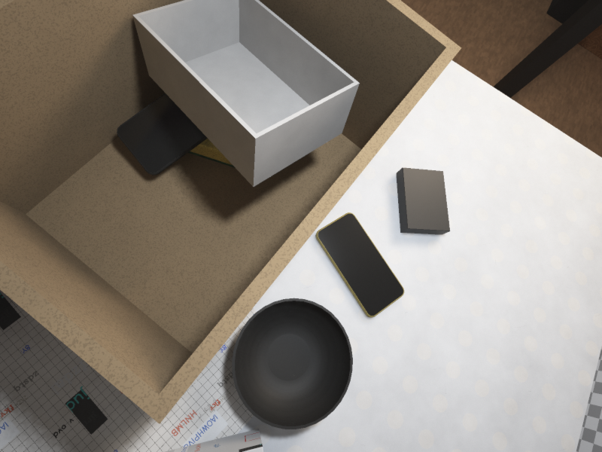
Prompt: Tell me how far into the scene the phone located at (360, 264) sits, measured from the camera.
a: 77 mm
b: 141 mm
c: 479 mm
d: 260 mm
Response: c: 479 mm

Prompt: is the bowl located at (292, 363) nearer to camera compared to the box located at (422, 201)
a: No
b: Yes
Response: b: Yes

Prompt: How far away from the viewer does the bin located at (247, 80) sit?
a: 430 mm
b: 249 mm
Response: a: 430 mm

